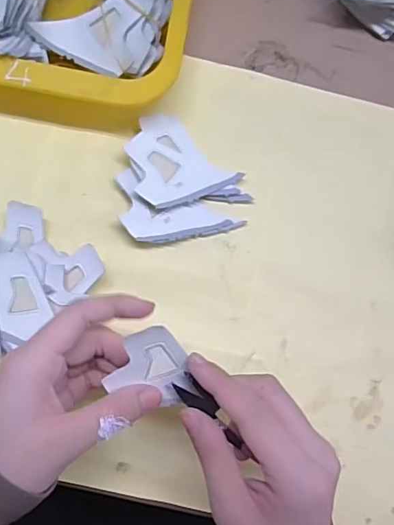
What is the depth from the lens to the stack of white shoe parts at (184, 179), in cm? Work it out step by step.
Edges: (115, 179), (243, 179)
True span parallel to the image plane ≈ 9.0 cm
Span in the image = 243 - 115 = 128 px
Focal length ≈ 500 px
Distance from the camera = focal length · true span / span in the image = 500 · 9.0 / 128 = 35.2 cm
